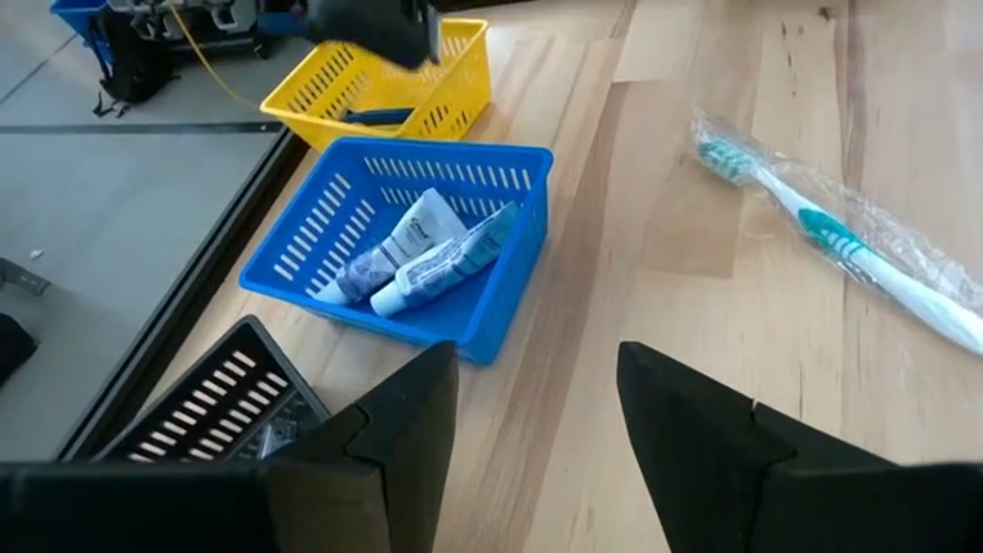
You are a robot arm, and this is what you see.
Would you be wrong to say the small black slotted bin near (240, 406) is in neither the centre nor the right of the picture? no
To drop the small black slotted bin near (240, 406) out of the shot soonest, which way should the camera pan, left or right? right
